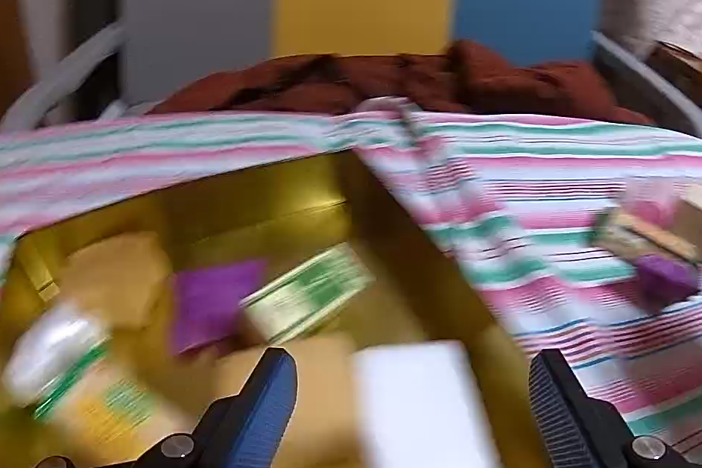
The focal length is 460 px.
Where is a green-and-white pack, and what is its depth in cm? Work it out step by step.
Position in the image: (308, 293)
Edges: (292, 270), (325, 322)
Size in pixels = sqrt((325 - 292)^2 + (322 - 270)^2) = 62 px
True size ≈ 3.4 cm
Depth = focal length * true size / size in pixels = 460 * 3.4 / 62 = 25.2 cm
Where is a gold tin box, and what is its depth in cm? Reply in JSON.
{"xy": [416, 234], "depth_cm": 28.3}
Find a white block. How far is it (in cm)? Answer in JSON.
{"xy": [428, 446], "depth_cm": 19.7}
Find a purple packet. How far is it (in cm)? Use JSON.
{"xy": [212, 308], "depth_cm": 24.8}
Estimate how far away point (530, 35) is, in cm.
97.0
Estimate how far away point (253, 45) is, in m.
0.890
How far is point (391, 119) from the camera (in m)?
0.493
